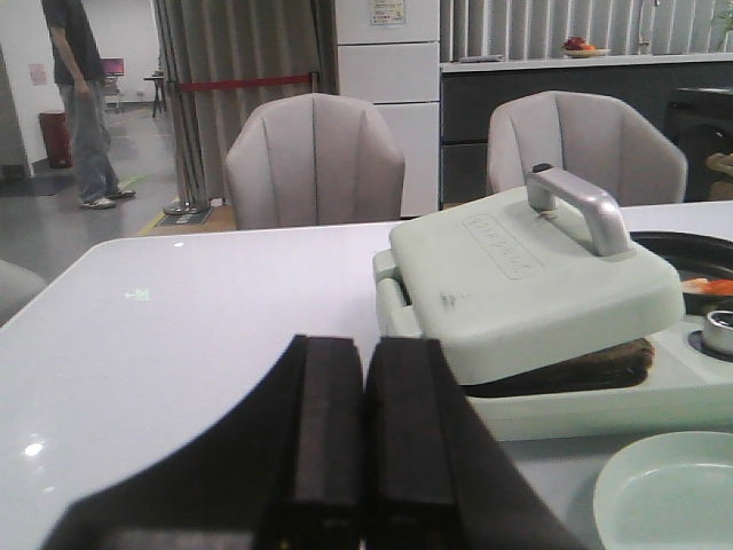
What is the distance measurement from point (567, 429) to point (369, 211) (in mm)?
1268

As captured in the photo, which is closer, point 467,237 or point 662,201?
point 467,237

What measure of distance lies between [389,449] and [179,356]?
51.4 cm

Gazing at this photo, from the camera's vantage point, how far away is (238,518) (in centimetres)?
6.3

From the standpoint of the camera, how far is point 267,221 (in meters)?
1.618

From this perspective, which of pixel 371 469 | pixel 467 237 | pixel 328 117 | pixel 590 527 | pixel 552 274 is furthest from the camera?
pixel 328 117

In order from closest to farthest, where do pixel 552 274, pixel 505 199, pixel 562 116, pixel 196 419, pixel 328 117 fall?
1. pixel 552 274
2. pixel 196 419
3. pixel 505 199
4. pixel 562 116
5. pixel 328 117

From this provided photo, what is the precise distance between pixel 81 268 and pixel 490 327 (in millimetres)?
662

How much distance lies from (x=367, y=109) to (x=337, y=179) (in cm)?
21.7

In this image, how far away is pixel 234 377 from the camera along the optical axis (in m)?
0.513

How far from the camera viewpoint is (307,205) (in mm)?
1673

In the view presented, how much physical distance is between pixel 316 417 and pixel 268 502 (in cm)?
2.3

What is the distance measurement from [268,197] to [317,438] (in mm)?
1563

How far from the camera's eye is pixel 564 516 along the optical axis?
0.344 metres

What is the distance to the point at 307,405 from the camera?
3.61 inches

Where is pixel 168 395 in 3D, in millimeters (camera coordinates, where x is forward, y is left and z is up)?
(489, 172, -127)

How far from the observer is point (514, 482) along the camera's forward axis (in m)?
0.076

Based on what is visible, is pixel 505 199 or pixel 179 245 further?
pixel 179 245

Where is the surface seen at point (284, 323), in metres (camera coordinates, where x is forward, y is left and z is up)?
(0.612, 0.090, -0.081)

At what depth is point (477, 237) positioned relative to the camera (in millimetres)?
481

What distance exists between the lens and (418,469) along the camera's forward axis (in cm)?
7.6

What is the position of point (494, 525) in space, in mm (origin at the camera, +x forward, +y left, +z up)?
(67, -15, -33)

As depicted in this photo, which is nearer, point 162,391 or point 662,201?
point 162,391
